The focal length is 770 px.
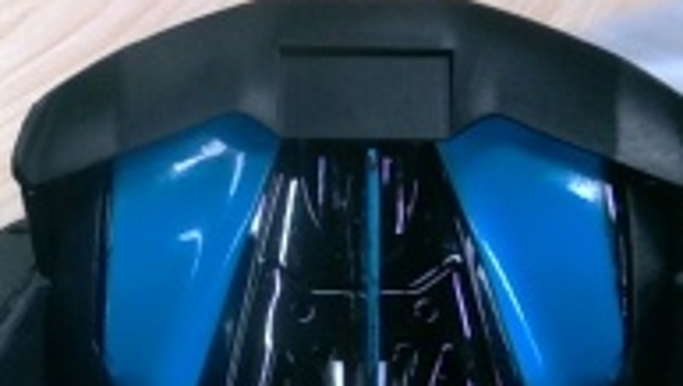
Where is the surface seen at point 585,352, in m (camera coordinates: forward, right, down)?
(0.076, 0.023, 0.015)

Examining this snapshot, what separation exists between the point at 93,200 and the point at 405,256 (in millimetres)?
30

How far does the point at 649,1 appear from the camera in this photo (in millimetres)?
418

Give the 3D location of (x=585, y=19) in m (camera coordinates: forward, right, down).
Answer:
(0.387, 0.117, -0.084)

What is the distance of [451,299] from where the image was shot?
0.245 ft

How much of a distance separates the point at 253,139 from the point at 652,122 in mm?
38

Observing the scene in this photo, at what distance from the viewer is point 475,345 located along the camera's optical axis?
75 mm

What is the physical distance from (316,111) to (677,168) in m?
0.034

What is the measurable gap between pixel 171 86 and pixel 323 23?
1.5cm

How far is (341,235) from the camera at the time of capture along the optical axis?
7.4 cm

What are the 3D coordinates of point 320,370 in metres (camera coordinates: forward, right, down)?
(0.074, -0.002, 0.017)

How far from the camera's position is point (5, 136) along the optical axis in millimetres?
247

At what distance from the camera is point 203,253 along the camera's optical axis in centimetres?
7.3

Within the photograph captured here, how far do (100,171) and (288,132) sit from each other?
0.061 feet

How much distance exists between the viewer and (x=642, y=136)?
0.075 m

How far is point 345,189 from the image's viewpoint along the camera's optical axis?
2.90 inches

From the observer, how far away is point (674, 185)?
0.075 meters
